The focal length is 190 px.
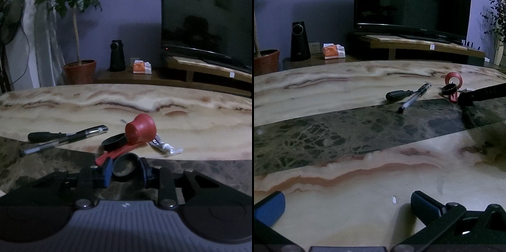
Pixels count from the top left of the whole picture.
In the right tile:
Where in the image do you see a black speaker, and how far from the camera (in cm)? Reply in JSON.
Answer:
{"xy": [299, 42], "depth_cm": 101.1}

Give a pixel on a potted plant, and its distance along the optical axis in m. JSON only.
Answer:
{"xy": [259, 62], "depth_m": 0.770}

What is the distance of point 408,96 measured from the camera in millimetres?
340

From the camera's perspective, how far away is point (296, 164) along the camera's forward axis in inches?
7.00

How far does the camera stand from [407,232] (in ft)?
0.425

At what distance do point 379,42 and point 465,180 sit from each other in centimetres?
100.8

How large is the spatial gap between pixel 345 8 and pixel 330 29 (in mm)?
204

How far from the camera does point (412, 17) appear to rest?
3.917 feet

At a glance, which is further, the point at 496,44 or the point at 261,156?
the point at 496,44

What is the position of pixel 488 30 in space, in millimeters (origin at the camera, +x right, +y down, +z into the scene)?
(1387, -1209, 1908)

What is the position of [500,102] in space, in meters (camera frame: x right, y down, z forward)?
(0.301, -0.066, 0.409)

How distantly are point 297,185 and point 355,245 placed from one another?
77mm

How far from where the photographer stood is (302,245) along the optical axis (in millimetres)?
108

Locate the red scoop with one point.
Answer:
[454, 79]

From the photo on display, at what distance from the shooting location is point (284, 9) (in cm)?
103.6

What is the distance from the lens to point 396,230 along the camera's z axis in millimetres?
130

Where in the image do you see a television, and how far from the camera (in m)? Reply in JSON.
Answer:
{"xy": [412, 2], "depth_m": 1.134}

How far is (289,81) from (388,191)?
0.338 metres

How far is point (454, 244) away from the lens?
5.4 cm

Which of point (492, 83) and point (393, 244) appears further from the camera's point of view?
point (492, 83)

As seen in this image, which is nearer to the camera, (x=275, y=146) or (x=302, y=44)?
(x=275, y=146)
